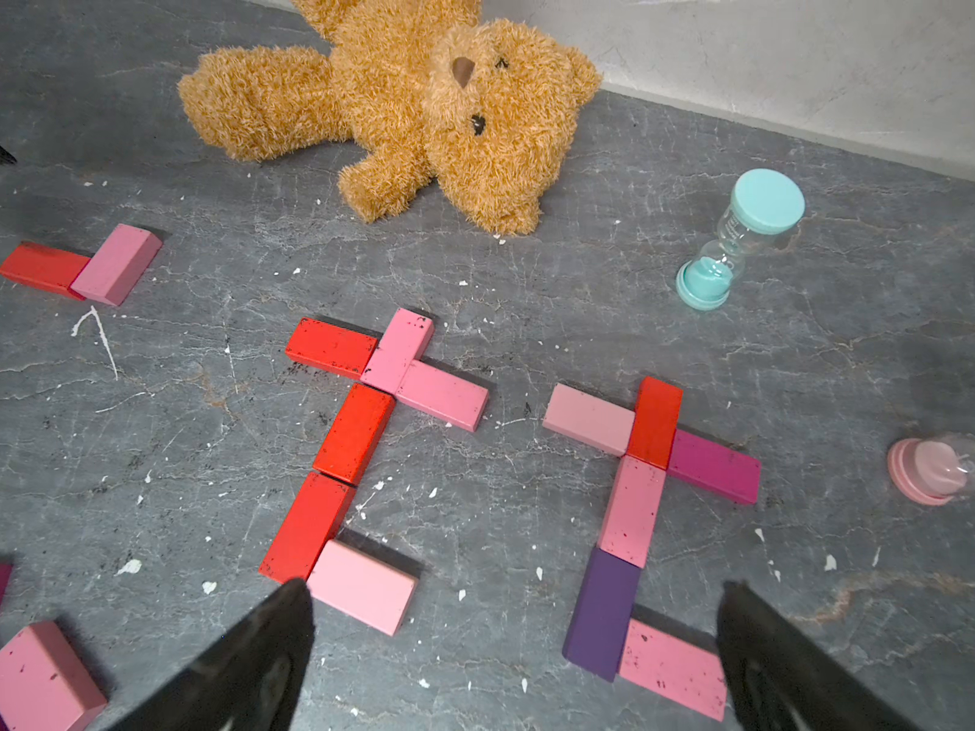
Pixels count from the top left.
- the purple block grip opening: 0.033m.
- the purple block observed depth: 0.245m.
